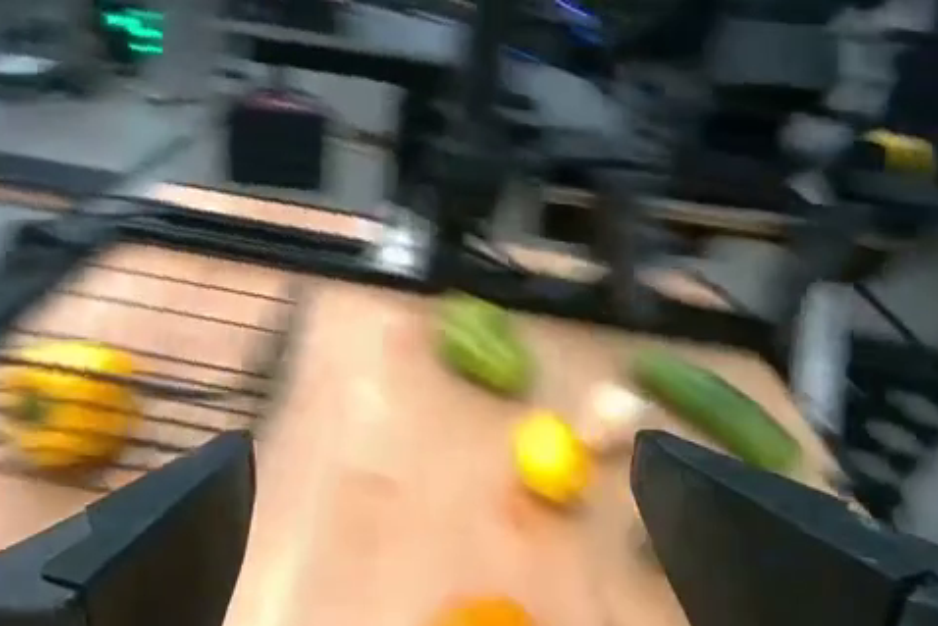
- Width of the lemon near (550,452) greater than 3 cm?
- Yes.
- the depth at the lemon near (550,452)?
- It's about 44.2 cm away.
